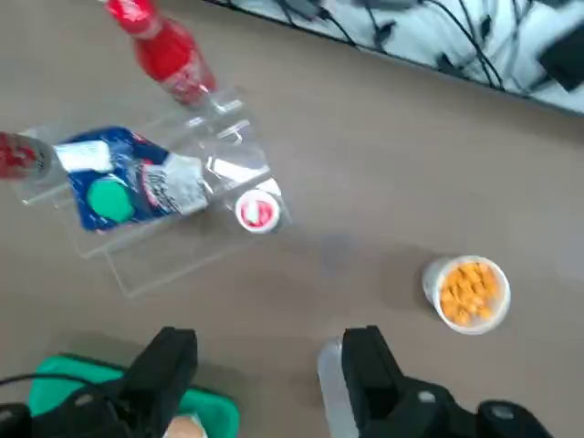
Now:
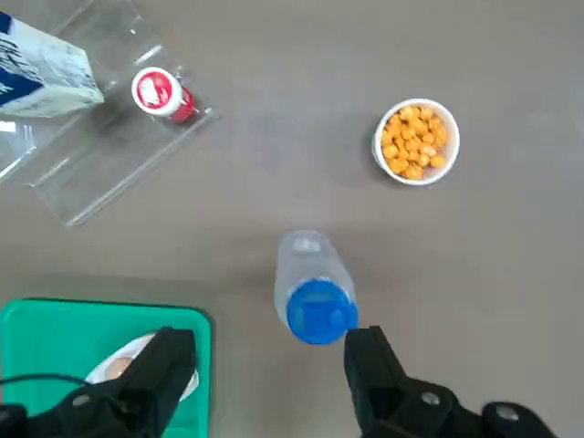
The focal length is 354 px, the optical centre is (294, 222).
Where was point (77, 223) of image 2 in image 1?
[136, 294]
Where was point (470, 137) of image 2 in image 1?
[511, 288]
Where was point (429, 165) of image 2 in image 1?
[477, 315]
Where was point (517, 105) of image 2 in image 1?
[557, 268]
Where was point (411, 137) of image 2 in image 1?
[465, 286]
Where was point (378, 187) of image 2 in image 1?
[422, 316]
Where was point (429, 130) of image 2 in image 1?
[482, 284]
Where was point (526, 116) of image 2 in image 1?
[563, 279]
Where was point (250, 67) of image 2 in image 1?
[331, 188]
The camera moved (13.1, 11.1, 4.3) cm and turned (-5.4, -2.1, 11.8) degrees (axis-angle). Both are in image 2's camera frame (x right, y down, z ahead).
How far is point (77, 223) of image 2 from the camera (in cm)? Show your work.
Same point in image 1: (136, 294)
Lens distortion: small
With the camera's turn undone = (136, 294) rotated by (5.4, 2.1, -11.8) degrees = (168, 288)
Disparity in x = 168 - 77 = 91 px
Pixels from centre = 168 - 294 = -126 px
Depth = (focal length × move right - pixels from centre × move ahead) / disparity = (354 × 13.1 - (-126) × 4.3) / 91 = (4637.4 - (-541.8)) / 91 = 5179.2 / 91 = 56.9 cm
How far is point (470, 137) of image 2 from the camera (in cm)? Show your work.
Same point in image 1: (511, 288)
Lens distortion: small
With the camera's turn undone = (511, 288) rotated by (5.4, 2.1, -11.8) degrees = (533, 208)
Disparity in y = 208 - 137 = 71 px
Pixels from centre = 208 - 222 = -14 px
Depth = (focal length × move down - pixels from centre × move ahead) / disparity = (354 × 11.1 - (-14) × 4.3) / 71 = (3929.4 - (-60.2)) / 71 = 3989.6 / 71 = 56.2 cm
